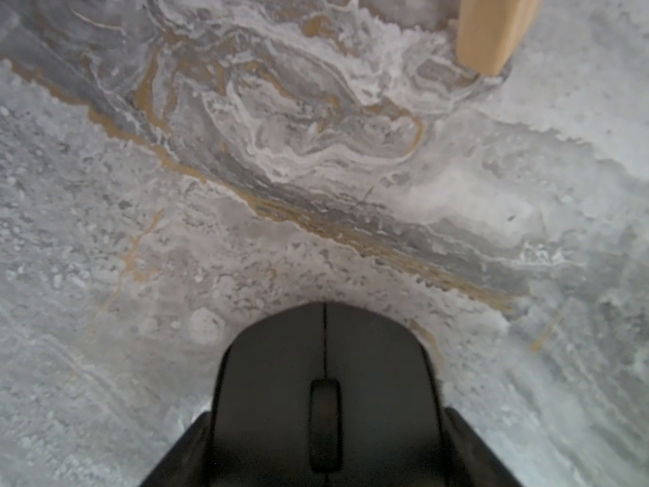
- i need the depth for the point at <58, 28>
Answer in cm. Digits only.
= 8.9
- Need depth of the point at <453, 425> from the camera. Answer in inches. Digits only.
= 3.3
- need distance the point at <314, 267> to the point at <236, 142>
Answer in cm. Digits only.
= 3.9
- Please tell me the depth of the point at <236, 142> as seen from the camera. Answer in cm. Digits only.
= 9.1
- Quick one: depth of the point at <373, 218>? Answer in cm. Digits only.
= 9.2
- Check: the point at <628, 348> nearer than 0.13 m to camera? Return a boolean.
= true
